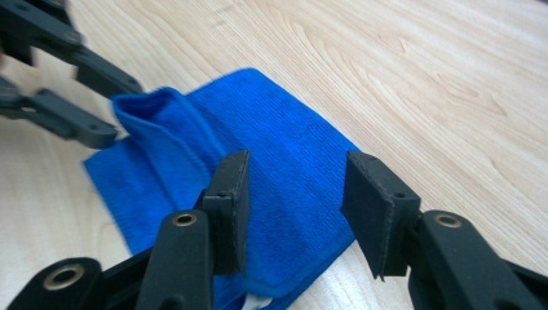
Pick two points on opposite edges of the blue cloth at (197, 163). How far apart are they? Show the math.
True size ≈ 14.8 cm
Edge pixels: (112, 102), (331, 260)
Size in the image = √((331 - 112)² + (260 - 102)²) = 270 px
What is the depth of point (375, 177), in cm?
8.1
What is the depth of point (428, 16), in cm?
29.7
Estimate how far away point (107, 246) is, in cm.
16.7
